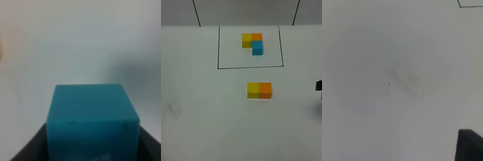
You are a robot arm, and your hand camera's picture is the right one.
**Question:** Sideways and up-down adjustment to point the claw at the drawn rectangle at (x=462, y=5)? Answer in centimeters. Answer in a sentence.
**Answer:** Shift it 16.8cm to the right and 3.0cm up.

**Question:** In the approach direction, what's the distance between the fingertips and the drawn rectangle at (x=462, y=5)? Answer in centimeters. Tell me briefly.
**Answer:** Around 34.3cm to go.

